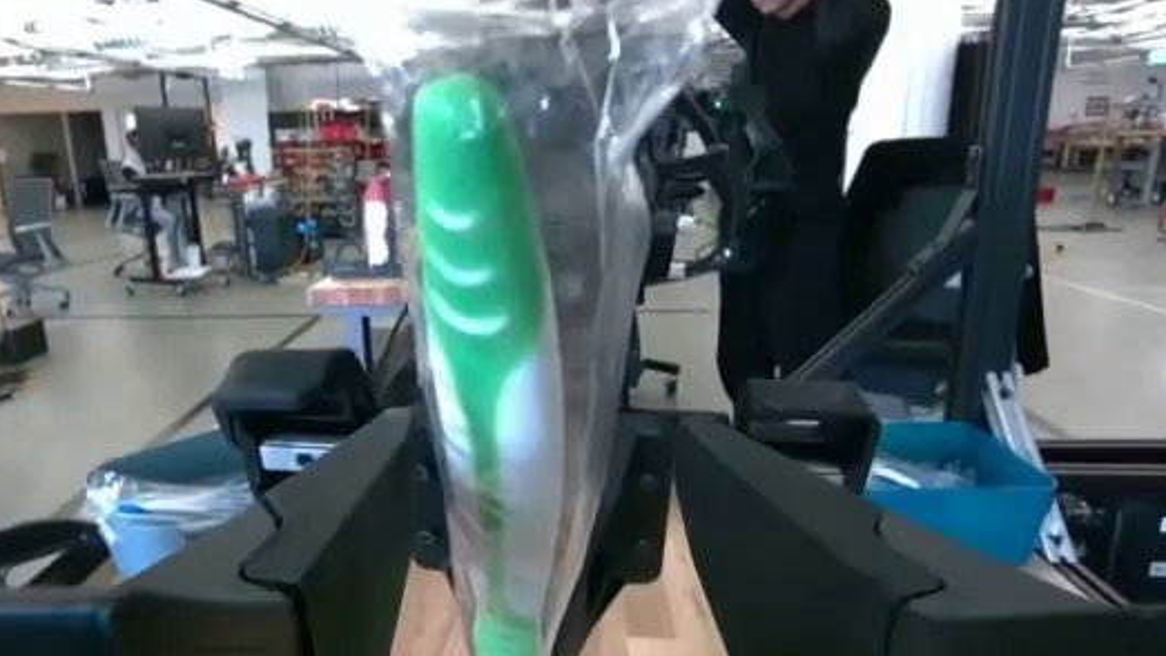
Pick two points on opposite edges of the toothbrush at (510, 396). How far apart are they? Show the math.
Actual size ≈ 1.4 cm
Endpoints: (434, 407), (560, 390)
Size in the image = sqrt((560 - 434)^2 + (407 - 390)^2) = 127 px
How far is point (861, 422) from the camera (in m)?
0.192
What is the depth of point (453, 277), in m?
0.070
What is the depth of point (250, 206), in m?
5.643
